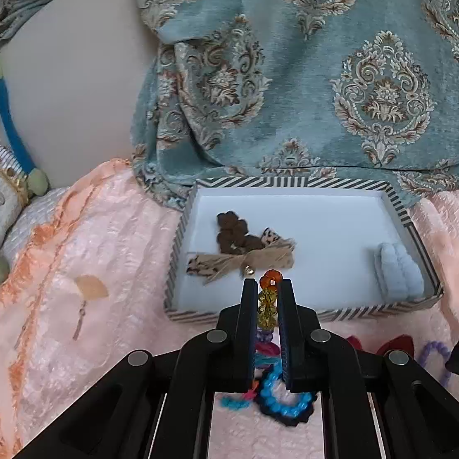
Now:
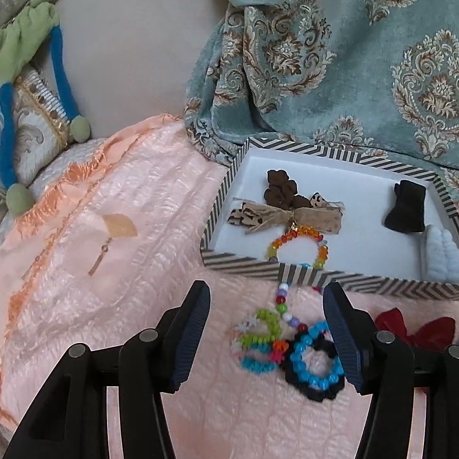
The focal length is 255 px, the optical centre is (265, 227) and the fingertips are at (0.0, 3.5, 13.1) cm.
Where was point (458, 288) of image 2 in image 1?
[418, 302]
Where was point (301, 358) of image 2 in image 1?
[271, 393]
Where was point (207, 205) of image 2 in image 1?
[165, 259]
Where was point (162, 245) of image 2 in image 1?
[131, 306]
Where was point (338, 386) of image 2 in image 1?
[308, 411]
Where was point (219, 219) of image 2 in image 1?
[179, 272]
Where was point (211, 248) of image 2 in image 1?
[175, 303]
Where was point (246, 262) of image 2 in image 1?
[208, 316]
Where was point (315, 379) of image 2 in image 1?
[286, 409]
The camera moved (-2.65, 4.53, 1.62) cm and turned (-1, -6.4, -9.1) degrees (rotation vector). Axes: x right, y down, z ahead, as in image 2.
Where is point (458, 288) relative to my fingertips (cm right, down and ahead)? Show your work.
Same point in image 1: (418, 302)
Lens distortion: too large to triangulate
Depth ≈ 21.7 cm
Right of the camera ≈ 21.4 cm
Down from the camera ≈ 6.7 cm
From the fingertips = (right, down, depth) - fingertips = (21.4, 6.7, 21.7) - (0.0, 3.5, 13.1) = (21.4, 3.2, 8.6) cm
Would closing now pinch that exact spot? no
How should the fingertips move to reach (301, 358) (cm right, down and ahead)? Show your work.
Same point in image 1: (271, 393)
Lens distortion: too large to triangulate
Depth ≈ 19.8 cm
Right of the camera ≈ 3.1 cm
Down from the camera ≈ 11.3 cm
From the fingertips = (right, down, depth) - fingertips = (3.1, 11.3, 19.8) - (0.0, 3.5, 13.1) = (3.1, 7.8, 6.7) cm
Would closing now pinch that exact spot? no
